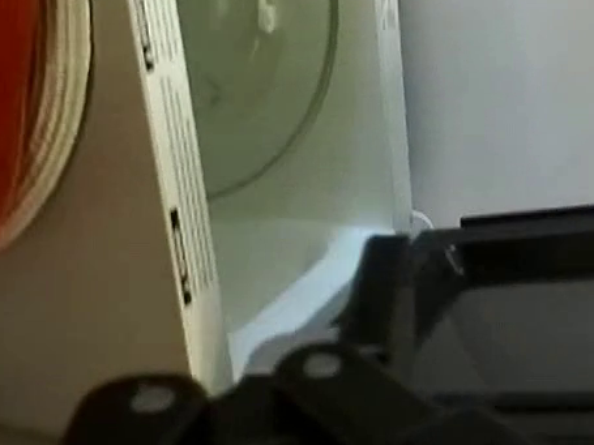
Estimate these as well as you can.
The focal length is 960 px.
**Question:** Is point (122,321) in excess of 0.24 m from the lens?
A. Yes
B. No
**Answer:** A

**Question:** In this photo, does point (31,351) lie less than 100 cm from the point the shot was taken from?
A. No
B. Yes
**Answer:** B

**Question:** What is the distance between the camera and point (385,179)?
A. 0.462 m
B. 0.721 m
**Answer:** B

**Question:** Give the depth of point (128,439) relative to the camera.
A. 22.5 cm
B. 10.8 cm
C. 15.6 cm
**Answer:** B

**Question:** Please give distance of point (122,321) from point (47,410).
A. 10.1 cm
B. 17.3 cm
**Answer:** A

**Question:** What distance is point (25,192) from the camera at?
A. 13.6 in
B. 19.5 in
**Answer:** B

